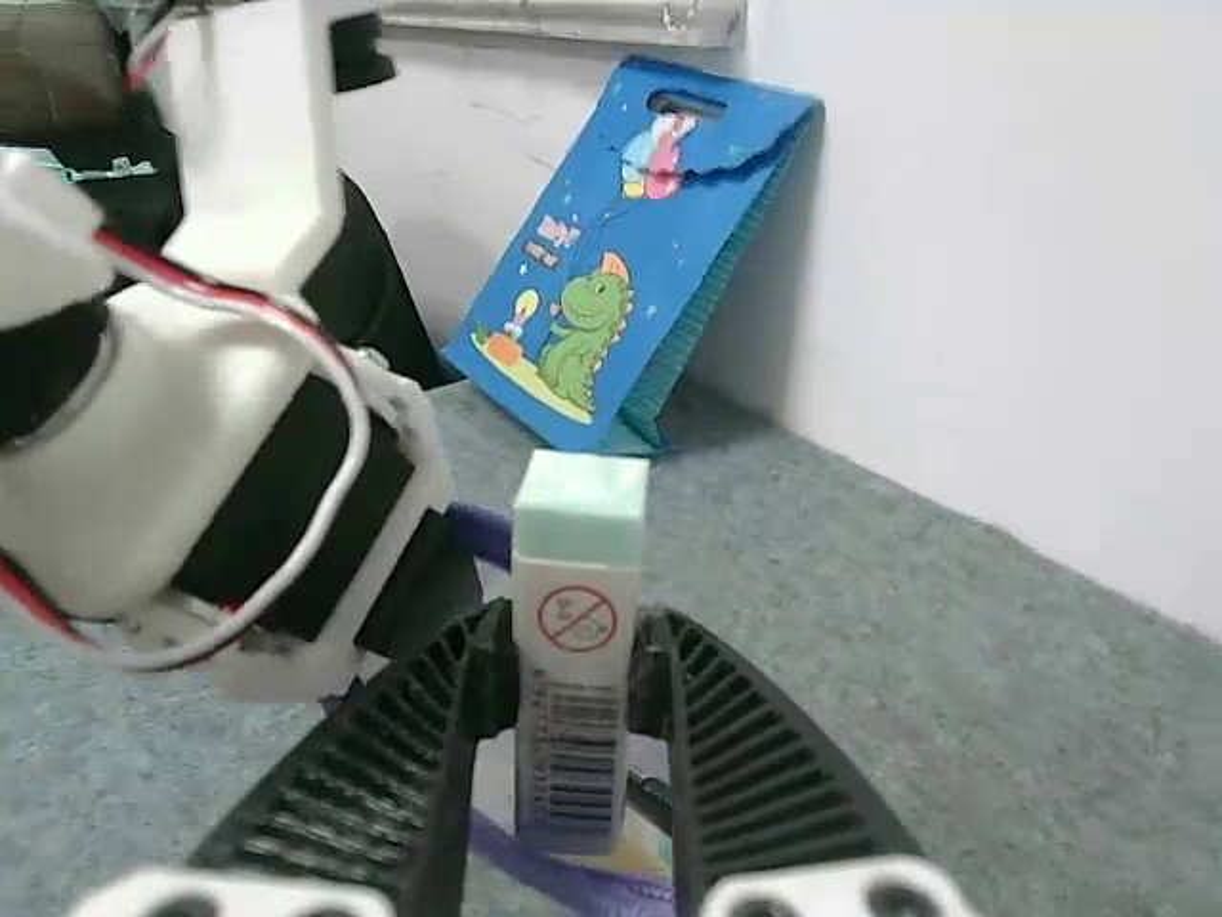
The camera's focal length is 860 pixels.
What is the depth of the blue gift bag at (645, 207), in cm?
55.9
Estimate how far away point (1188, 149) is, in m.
0.380
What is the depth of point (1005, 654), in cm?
39.7
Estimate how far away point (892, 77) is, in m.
0.479
